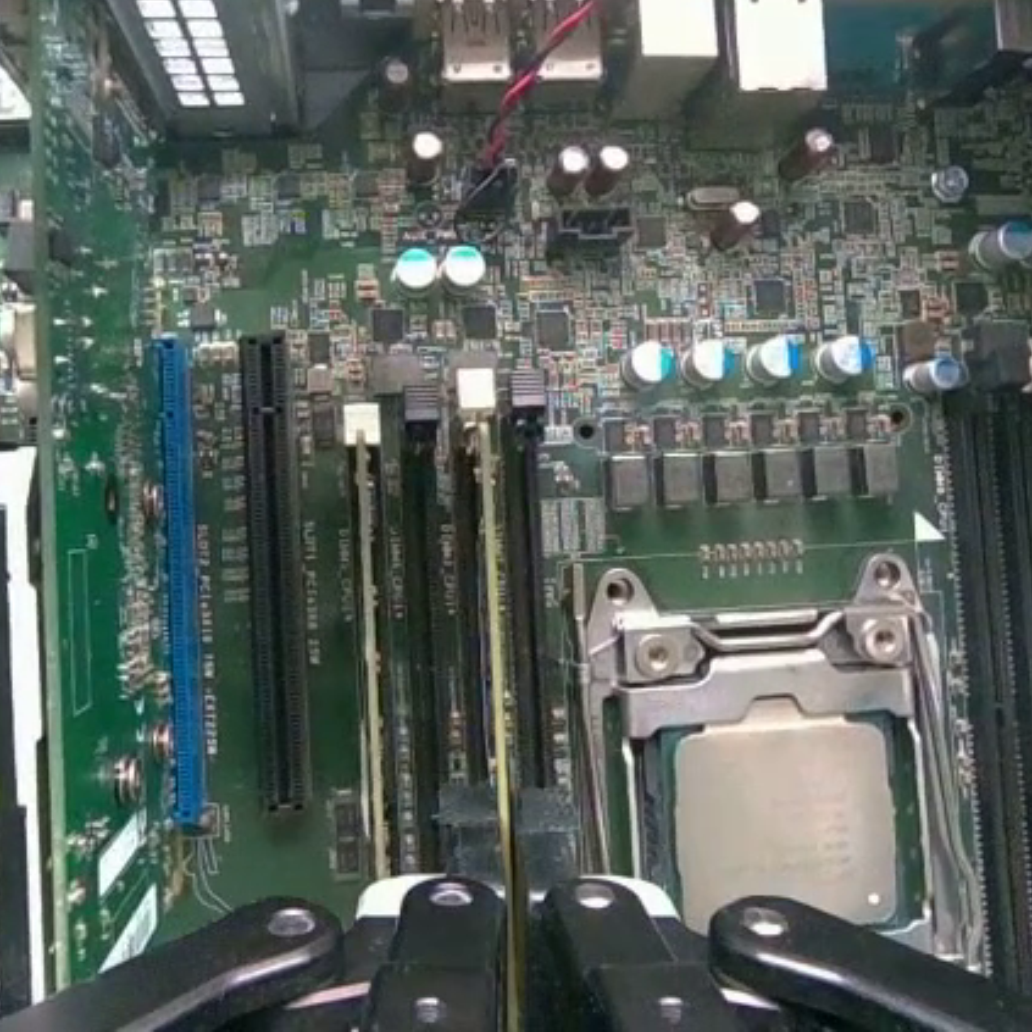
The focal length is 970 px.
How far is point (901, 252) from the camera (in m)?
0.204
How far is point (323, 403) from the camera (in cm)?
19.3
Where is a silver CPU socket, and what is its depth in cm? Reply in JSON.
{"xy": [794, 779], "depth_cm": 18.7}
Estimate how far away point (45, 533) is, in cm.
11.8
